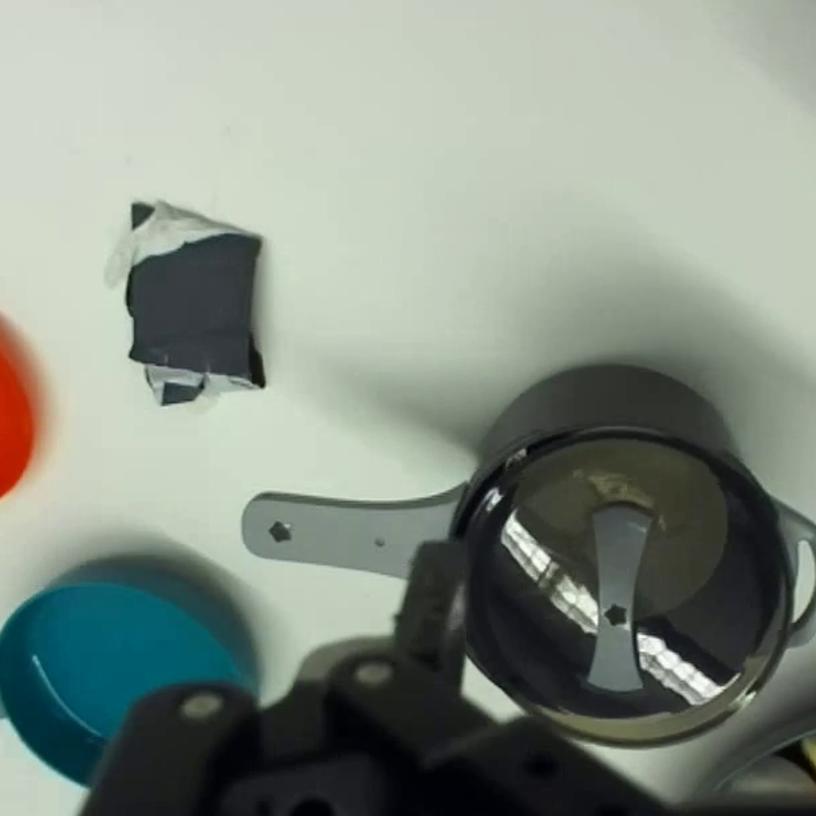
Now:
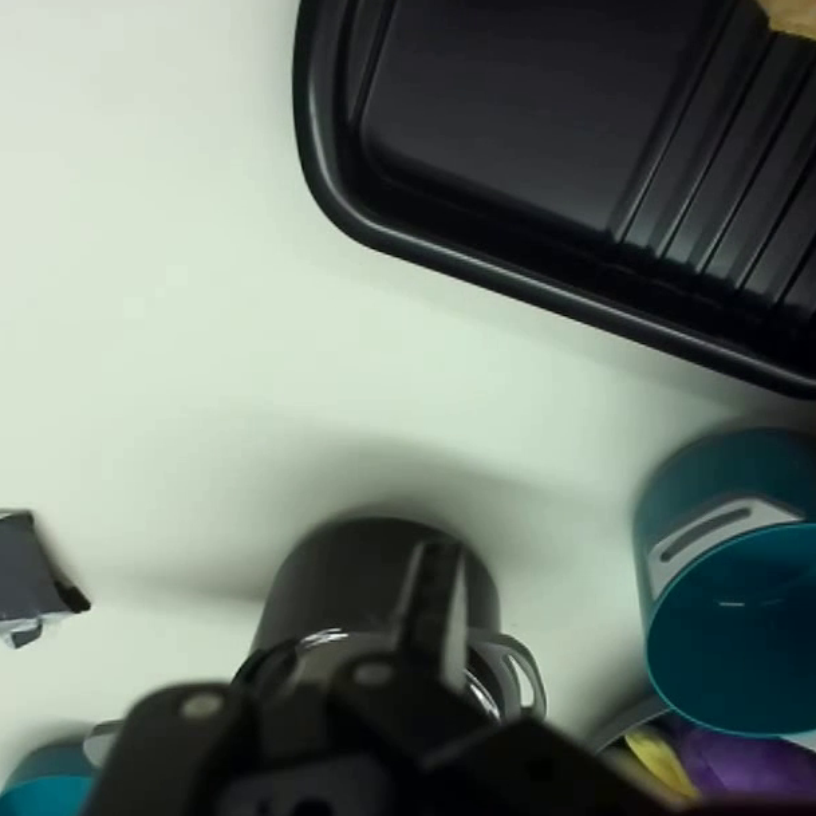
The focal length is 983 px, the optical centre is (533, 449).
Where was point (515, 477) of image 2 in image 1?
[814, 375]
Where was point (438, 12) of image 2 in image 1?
out of view
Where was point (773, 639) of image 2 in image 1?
out of view
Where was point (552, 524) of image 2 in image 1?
out of view
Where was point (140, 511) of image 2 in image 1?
[384, 280]
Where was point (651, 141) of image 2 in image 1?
out of view
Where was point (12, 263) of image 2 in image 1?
out of view
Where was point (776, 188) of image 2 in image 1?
out of view
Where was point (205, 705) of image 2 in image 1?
on the gripper
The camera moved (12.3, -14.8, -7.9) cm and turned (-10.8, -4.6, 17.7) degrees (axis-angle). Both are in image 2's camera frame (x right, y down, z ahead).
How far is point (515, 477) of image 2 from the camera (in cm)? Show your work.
Same point in image 1: (814, 375)
Lens distortion: small
With the camera's turn undone = (814, 375) rotated by (10.8, 4.6, -17.7) degrees = (846, 80)
Disparity in y = 80 − 477 = -397 px
Pixels from centre = 80 − 449 = -369 px
Depth = (focal length × move down − pixels from centre × move ahead) ÷ disparity = (983 × (-14.8) − (-369) × (-7.9)) ÷ (-397) = (-14548.4 − 2915.1) ÷ (-397) = -17463.5 ÷ (-397) = 44.0 cm
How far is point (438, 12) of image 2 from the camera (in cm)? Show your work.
Same point in image 1: out of view, so can't triangulate
Estimated depth ≈ 32.7 cm
